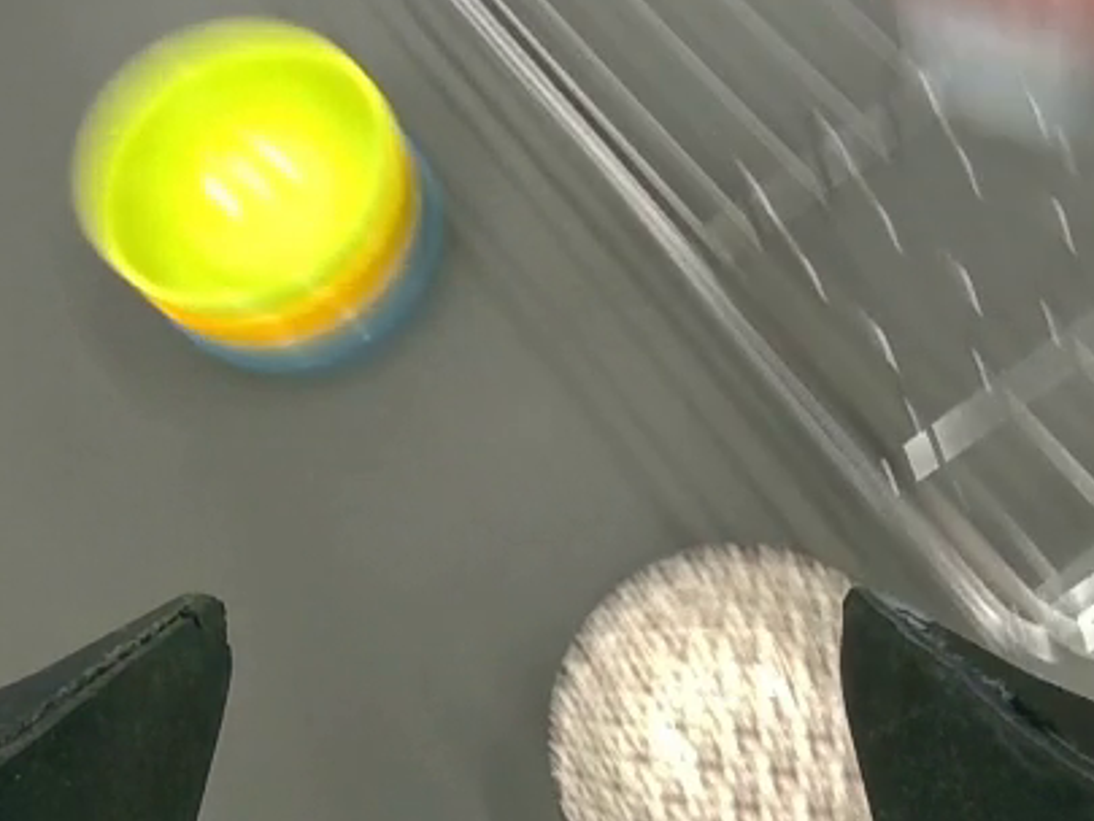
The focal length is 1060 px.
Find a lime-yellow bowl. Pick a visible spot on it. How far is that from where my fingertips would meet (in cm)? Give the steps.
Where the fingertips would meet: pixel (528, 618), depth ≈ 14.9 cm
Lime-yellow bowl: pixel (241, 155), depth ≈ 39.9 cm
Ahead = object depth − fingertip depth = 39.9 − 14.9 = 25.0 cm
Right of the fingertips ≈ -10.7 cm
Down from the fingertips ≈ -14.3 cm
Total distance = √(ahead² + right² + down²) = √(25.0² + (-10.7)² + (-14.3)²) = 30.7 cm
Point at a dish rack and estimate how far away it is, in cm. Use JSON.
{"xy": [1081, 360], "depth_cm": 38.4}
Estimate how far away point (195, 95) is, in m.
0.39
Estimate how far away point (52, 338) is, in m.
0.46
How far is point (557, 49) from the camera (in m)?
0.46
